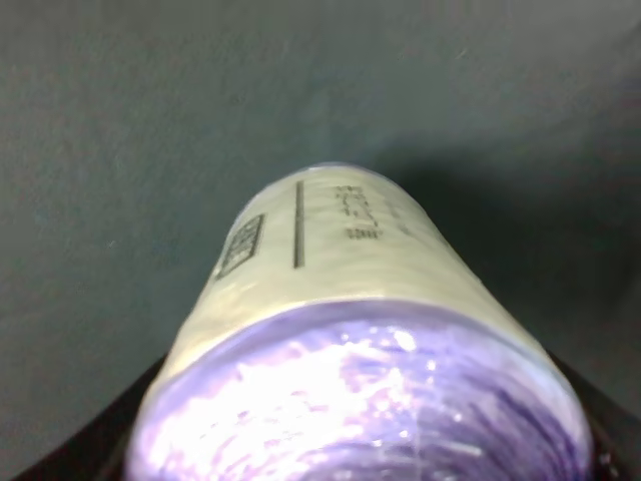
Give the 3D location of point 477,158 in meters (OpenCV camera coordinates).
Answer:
(0.068, -0.038, 0.273)

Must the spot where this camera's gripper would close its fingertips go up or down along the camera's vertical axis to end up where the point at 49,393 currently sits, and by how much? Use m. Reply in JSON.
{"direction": "down", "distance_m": 0.038}

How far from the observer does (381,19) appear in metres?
0.257

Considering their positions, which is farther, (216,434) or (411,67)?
(411,67)

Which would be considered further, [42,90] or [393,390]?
[42,90]

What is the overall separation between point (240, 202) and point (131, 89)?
0.065 meters

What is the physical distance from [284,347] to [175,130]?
20.8 cm

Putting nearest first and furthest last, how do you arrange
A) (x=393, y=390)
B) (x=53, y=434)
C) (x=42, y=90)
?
1. (x=393, y=390)
2. (x=42, y=90)
3. (x=53, y=434)

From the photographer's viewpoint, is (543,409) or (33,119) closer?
(543,409)

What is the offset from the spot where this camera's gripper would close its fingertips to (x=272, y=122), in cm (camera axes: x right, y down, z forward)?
(-2.7, -8.3, 14.0)

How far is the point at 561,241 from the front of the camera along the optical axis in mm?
285

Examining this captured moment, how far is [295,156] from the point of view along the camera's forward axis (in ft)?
0.878

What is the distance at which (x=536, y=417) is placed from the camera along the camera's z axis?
72mm

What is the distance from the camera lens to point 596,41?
265mm

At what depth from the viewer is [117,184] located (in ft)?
0.868

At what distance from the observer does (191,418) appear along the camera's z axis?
0.233 ft

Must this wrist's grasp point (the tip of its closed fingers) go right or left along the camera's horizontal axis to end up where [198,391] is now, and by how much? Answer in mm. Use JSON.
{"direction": "left", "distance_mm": 18}

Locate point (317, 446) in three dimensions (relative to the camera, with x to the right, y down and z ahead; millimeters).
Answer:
(-1, 23, 69)

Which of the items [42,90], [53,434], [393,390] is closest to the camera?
[393,390]

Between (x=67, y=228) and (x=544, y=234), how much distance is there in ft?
0.704

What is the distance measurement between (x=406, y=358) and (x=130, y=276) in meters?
0.225

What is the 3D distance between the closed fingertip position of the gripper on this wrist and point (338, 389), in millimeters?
56

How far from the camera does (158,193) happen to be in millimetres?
267

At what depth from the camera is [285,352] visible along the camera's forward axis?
71mm

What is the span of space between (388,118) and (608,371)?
16.5cm

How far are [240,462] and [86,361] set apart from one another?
23.4 centimetres

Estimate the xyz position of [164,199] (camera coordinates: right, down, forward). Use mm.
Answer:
(-71, -19, 267)
